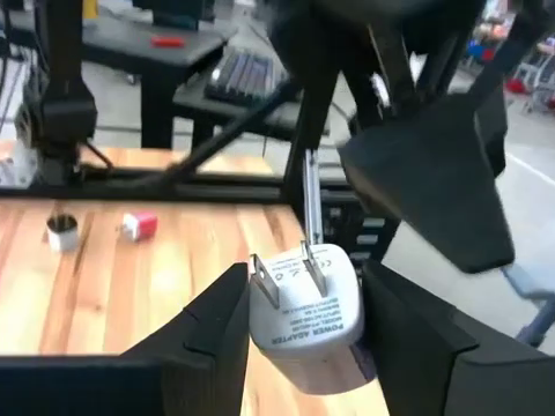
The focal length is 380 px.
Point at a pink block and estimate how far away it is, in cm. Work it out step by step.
Location: (139, 225)
Edge pixels: (123, 227), (156, 227)
Apparent span = 156 − 123 = 33 px
Actual span ≈ 4.2 cm
Depth = focal length × actual span / apparent span = 380 × 4.2 / 33 = 48.4 cm
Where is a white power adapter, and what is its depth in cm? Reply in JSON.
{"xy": [305, 311], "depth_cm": 9.0}
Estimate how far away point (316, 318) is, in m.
0.09
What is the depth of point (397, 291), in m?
0.08
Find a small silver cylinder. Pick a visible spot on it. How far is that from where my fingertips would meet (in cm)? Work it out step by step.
Where the fingertips would meet: pixel (309, 277), depth ≈ 11.0 cm
Small silver cylinder: pixel (61, 232), depth ≈ 44.4 cm
Ahead = object depth − fingertip depth = 44.4 − 11.0 = 33.4 cm
Right of the fingertips ≈ -26.5 cm
Down from the fingertips ≈ 0.6 cm
Straight-line distance = √(ahead² + right² + down²) = √(33.4² + (-26.5)² + 0.6²) = 42.6 cm
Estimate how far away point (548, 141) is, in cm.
463.4
